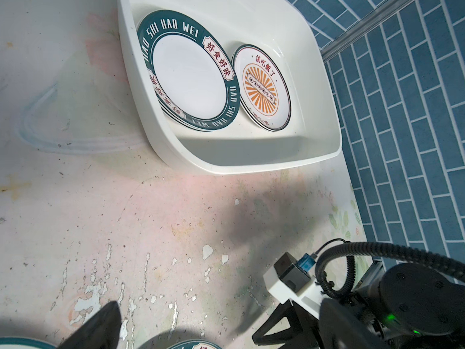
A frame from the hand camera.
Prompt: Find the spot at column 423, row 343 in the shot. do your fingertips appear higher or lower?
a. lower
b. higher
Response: b

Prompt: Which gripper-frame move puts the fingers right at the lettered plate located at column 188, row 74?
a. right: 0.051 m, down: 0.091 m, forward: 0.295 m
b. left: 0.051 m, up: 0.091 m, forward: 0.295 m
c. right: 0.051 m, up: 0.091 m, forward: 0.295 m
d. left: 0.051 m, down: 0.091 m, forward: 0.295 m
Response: b

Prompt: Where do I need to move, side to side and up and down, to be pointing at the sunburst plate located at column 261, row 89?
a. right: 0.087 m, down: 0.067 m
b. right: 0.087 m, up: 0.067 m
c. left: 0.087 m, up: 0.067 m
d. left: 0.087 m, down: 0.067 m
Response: b

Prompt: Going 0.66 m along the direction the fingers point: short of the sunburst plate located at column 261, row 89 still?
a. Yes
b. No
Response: b

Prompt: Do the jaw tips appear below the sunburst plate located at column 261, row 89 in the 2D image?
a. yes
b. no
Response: a

